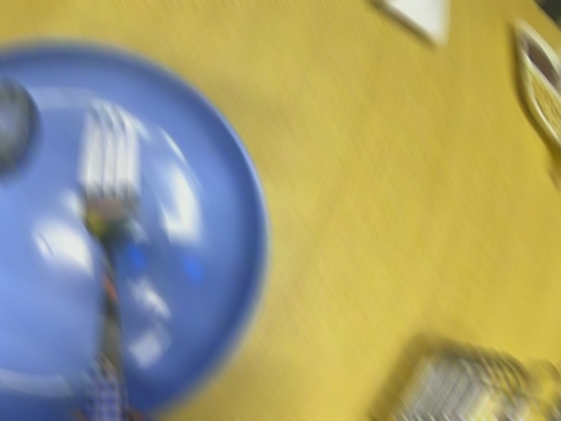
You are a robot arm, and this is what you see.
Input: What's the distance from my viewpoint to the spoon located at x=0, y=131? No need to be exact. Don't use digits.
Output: Fifteen centimetres.
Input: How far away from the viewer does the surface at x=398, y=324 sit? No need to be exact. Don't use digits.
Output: Twenty-two centimetres.
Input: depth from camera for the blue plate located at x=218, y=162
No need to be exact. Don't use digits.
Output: Eighteen centimetres.
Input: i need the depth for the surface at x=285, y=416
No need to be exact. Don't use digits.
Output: Nineteen centimetres.
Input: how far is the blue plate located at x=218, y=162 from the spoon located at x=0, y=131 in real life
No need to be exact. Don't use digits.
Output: Ten centimetres.
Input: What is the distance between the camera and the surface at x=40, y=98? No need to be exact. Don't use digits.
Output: Sixteen centimetres.
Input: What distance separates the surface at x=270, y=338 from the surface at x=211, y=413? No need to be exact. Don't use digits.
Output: Five centimetres.
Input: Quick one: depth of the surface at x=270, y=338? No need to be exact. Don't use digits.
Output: Nineteen centimetres.
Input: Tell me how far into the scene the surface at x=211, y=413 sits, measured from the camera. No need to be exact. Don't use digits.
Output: Eighteen centimetres.
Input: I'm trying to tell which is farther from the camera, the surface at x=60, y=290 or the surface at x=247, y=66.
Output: The surface at x=247, y=66.
